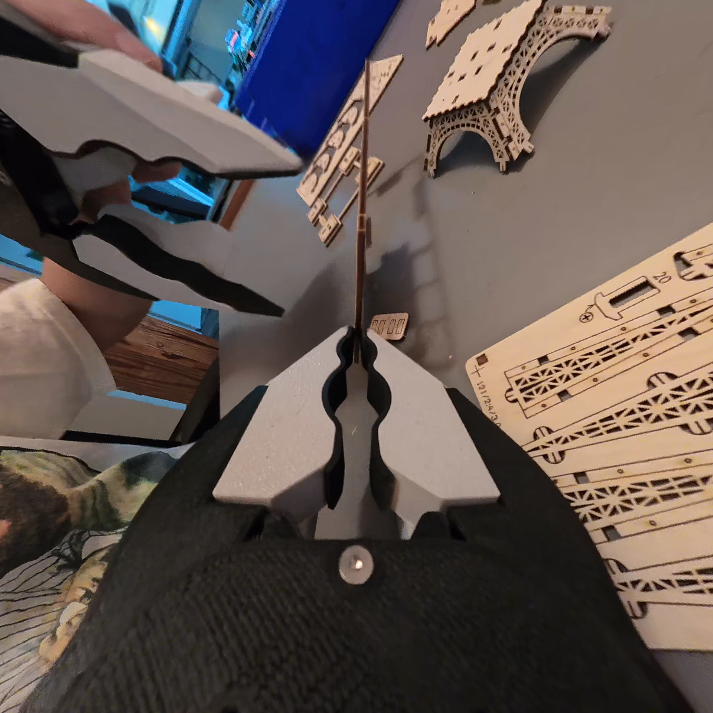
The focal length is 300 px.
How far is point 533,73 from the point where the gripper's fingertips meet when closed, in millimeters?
166

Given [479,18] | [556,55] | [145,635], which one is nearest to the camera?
[145,635]

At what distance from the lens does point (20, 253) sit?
11.186ft

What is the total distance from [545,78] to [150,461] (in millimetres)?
444

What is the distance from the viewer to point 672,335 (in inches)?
3.30

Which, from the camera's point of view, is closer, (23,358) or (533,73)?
(533,73)

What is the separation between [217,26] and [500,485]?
6888 mm

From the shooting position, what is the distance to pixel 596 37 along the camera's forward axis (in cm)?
13.7

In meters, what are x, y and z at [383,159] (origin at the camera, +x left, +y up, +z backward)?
(-0.023, 0.169, -0.257)

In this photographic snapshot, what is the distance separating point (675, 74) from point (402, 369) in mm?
145

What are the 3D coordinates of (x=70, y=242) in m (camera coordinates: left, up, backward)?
(0.136, 0.054, -0.142)

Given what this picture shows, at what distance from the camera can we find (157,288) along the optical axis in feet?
0.504

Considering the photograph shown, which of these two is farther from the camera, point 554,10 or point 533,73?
point 533,73

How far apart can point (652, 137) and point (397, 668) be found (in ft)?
0.556

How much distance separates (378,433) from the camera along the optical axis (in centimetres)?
7.8

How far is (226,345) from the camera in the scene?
42.8 centimetres

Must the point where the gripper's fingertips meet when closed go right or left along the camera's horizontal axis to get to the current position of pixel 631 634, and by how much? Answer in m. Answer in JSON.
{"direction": "right", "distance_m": 0.042}

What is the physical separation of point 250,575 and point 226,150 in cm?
11.8

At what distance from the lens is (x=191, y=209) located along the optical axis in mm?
1237

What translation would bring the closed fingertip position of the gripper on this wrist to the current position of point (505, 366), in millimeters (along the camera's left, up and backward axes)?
(-58, -18, 36)

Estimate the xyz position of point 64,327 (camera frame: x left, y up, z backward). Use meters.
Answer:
(0.281, 0.028, -0.287)

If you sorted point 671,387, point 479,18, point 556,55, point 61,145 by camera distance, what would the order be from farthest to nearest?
point 479,18 → point 556,55 → point 61,145 → point 671,387

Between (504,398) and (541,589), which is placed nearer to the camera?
(541,589)

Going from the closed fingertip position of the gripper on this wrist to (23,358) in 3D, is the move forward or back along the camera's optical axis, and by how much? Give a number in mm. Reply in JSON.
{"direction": "forward", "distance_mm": 121}

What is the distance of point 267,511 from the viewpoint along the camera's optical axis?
6.2 cm

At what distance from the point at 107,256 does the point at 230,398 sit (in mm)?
219

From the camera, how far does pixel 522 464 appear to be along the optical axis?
0.232ft
